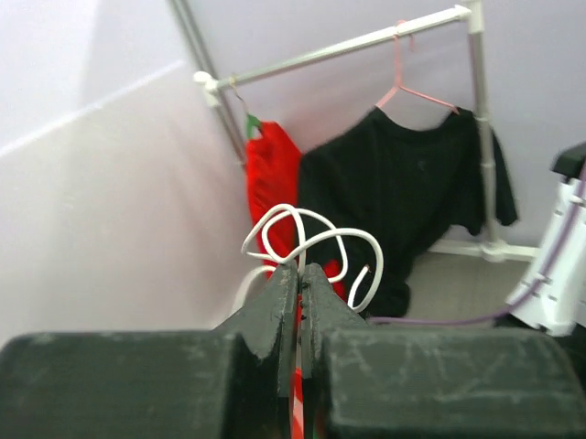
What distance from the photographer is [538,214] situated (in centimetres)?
83.1

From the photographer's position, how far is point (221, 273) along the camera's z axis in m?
1.028

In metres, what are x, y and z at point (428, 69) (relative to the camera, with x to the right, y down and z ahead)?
(0.262, -0.290, 0.752)

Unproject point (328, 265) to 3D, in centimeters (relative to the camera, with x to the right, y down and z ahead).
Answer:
(6.7, 8.7, 74.4)

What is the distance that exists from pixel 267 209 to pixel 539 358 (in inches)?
25.50

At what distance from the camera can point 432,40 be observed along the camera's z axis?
0.717m

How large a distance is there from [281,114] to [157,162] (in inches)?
12.17

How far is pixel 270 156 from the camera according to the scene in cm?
82.2

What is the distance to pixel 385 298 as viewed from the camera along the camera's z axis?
0.864 meters

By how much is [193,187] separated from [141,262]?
0.718 ft

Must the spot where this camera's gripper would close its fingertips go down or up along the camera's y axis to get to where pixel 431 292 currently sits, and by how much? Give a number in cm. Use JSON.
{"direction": "down", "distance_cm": 14.4}

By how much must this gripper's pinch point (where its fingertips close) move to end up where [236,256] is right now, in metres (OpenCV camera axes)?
(-0.154, 0.082, 0.931)

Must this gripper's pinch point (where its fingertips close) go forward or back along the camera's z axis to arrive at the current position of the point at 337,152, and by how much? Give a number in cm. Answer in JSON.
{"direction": "forward", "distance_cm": 49.4}

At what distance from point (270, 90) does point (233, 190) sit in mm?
289

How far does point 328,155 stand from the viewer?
2.090 ft

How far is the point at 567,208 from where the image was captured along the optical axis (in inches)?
16.93

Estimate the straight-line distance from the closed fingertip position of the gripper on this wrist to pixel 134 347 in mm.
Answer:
116

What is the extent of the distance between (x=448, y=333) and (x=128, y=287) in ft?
2.782

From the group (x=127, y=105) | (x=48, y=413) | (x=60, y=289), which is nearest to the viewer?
(x=48, y=413)

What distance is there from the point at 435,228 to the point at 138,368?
0.902m

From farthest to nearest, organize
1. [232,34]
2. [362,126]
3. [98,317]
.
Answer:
[232,34] > [98,317] > [362,126]

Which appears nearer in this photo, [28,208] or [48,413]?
[48,413]

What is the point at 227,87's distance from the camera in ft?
2.466

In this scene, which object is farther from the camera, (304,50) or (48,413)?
(304,50)

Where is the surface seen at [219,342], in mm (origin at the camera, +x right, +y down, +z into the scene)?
(-7, 11, 36)

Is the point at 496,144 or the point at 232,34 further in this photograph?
the point at 232,34

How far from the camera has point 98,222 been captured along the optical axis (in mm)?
747
